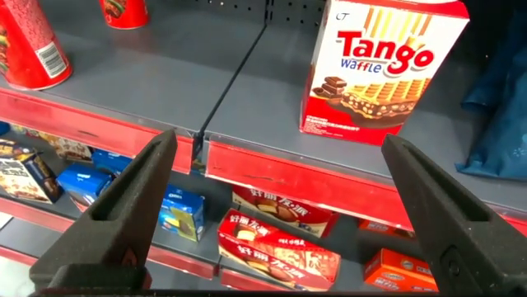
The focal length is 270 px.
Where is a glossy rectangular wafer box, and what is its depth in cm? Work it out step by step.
Location: (282, 256)
Edges: (218, 229), (334, 279)
Apparent size = sqrt((334 - 218)^2 + (279 - 229)^2) = 126 px
Real size ≈ 23.7 cm
Depth = focal length * real size / apparent size = 270 * 23.7 / 126 = 50.8 cm
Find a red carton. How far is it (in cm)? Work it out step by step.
Location: (314, 219)
Edges: (233, 198), (332, 225)
Apparent size = sqrt((332 - 233)^2 + (225 - 198)^2) = 103 px
Real size ≈ 24.9 cm
Depth = focal length * real size / apparent size = 270 * 24.9 / 103 = 65.3 cm
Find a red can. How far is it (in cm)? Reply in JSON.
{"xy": [125, 12], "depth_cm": 42.4}
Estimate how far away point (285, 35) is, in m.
0.462
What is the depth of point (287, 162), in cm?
27.7
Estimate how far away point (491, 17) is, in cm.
42.2
